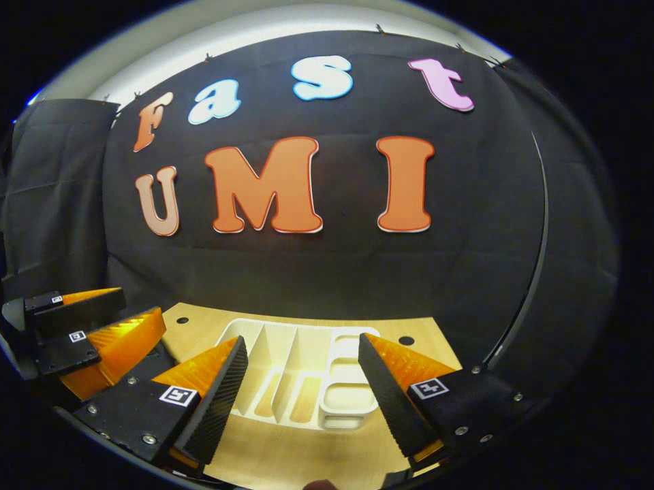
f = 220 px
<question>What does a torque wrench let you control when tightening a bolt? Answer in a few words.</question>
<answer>How tightly it is turned</answer>
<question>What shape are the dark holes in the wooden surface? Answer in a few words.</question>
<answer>Round or oval</answer>
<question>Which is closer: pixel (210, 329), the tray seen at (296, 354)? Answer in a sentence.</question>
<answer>The tray seen at (296, 354) is closer to the camera.</answer>
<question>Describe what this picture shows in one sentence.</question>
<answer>A fisheye view shows black and orange gripper fingers around a cream divided tray on a light wooden table, with colourful letters reading "Fast UMI" on a black cloth behind it.</answer>
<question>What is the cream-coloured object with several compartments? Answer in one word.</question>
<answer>Tray</answer>
